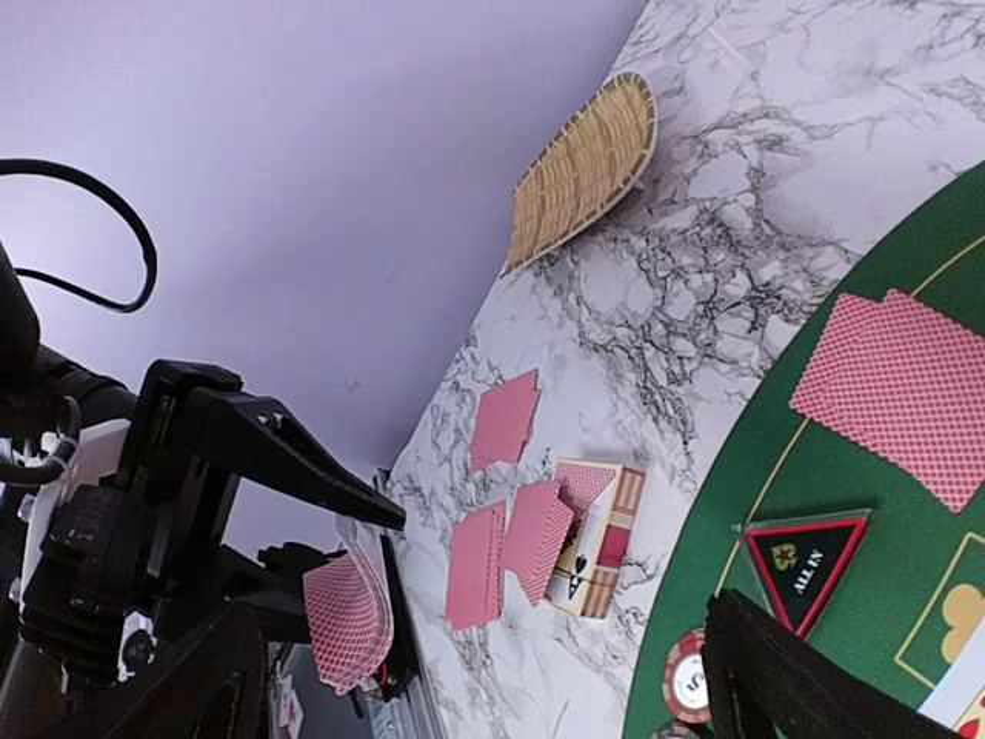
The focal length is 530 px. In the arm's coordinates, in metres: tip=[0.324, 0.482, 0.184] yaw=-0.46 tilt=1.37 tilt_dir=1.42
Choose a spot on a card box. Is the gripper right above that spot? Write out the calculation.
Card box: at (593, 539)
Going straight down, the gripper lands at: (825, 649)
Offset right in the picture ≈ -0.106 m
Offset up in the picture ≈ 0.096 m
Picture right, in the arm's axes = (cos(yaw), sin(yaw)) = (cos(-0.46), sin(-0.46)) = (0.896, -0.444)
Picture up, in the arm's axes = (-sin(yaw), cos(yaw)) = (0.444, 0.896)
Move = offset right * picture right + offset up * picture up = -0.106 * (0.896, -0.444) + 0.096 * (0.444, 0.896) = (-0.052, 0.133) m
Target = tip + move = (0.324, 0.482) + (-0.052, 0.133) = (0.272, 0.615) m
Length of the move = sqrt((-0.052)^2 + 0.133^2) = 0.143 m
Lined up (within 0.02 m)? 0.143 >= 0.02, so no
